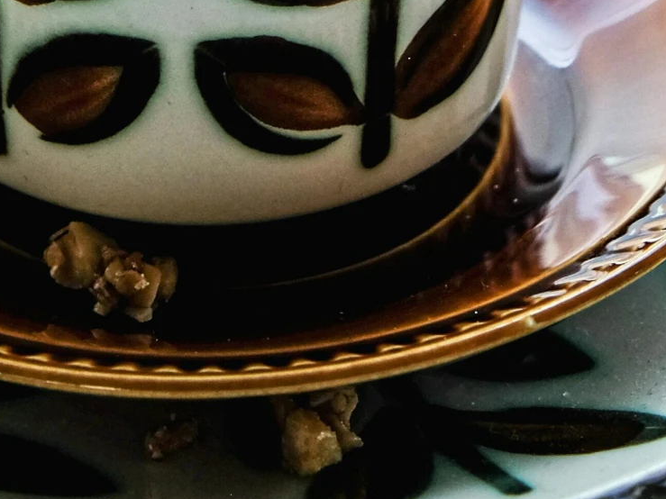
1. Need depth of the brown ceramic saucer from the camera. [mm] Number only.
428
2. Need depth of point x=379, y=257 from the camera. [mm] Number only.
436
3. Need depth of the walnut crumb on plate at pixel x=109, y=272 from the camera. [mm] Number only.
419
